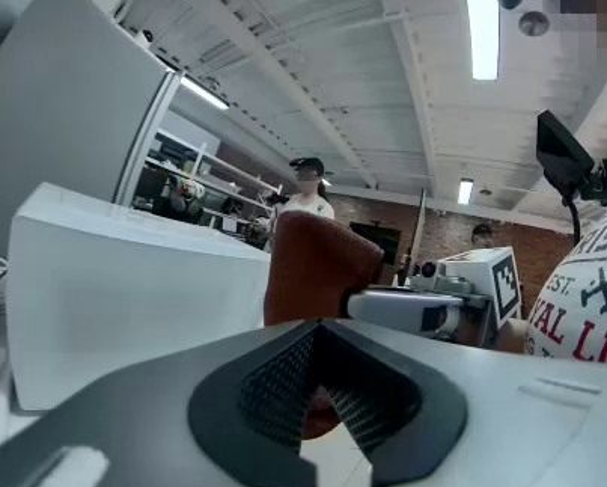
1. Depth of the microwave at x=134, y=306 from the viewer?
26 cm from the camera.
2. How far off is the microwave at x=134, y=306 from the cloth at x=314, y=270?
Straight line: 25 cm.
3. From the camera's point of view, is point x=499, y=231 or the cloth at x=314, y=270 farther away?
The more distant is point x=499, y=231.
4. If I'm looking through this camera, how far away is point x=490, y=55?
It's 89 cm away.
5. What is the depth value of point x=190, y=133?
I'd say 383 cm.
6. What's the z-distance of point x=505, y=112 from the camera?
Maybe 169 cm.
